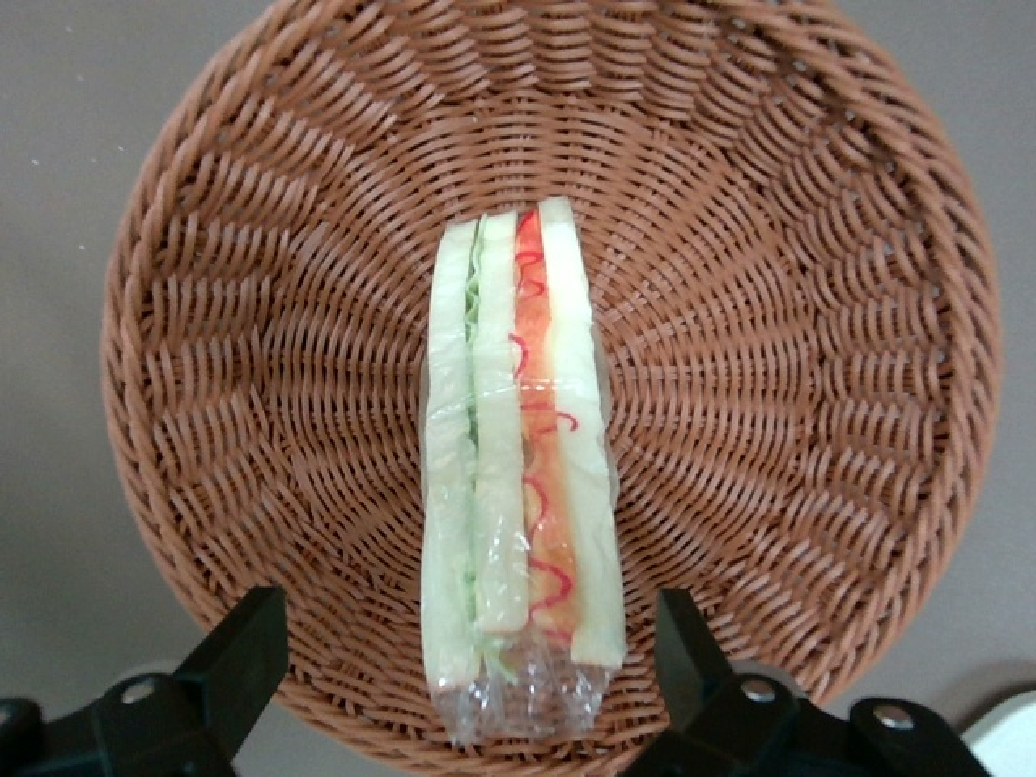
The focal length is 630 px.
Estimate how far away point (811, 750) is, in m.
0.098
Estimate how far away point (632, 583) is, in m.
0.258
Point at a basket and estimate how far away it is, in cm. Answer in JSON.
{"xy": [793, 271], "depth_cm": 23.3}
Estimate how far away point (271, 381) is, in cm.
25.0
